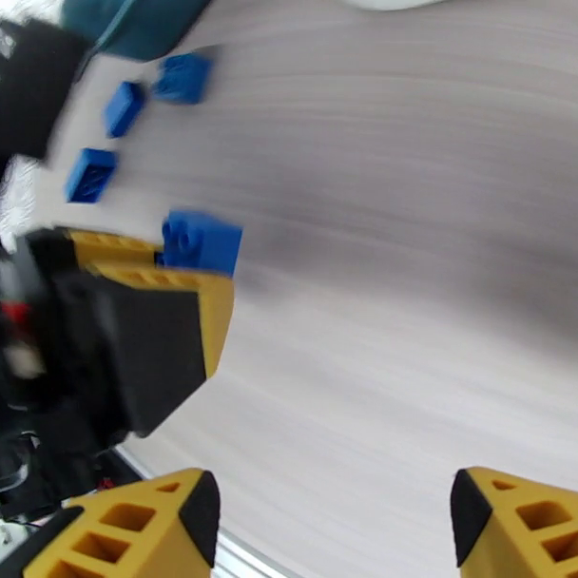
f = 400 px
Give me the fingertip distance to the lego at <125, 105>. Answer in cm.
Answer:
About 29.8 centimetres.
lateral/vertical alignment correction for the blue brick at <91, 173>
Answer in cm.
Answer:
20.6 centimetres to the left, 4.9 centimetres up.
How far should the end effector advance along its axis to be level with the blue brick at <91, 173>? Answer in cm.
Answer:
About 22.2 centimetres.
